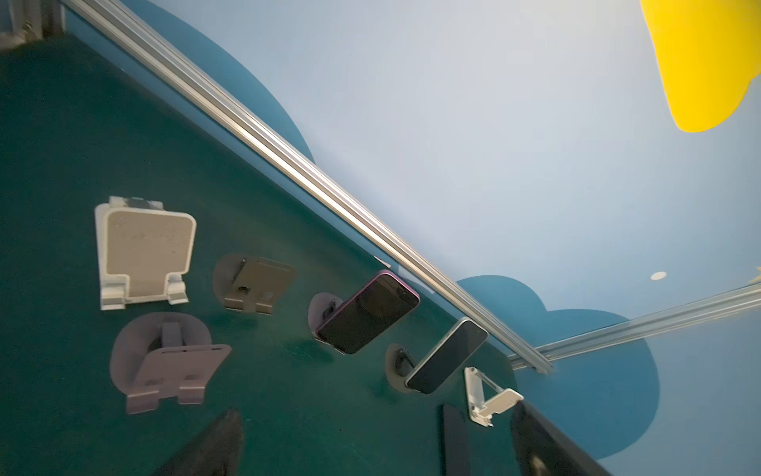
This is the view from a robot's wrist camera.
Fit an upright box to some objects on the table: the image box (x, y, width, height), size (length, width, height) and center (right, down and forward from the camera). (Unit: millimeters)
gray phone stand: [110, 312, 121, 103]; [89, 77, 99]; [-188, 90, 230] mm
white phone stand: [95, 196, 101, 115]; [102, 66, 93]; [-233, 4, 258] mm

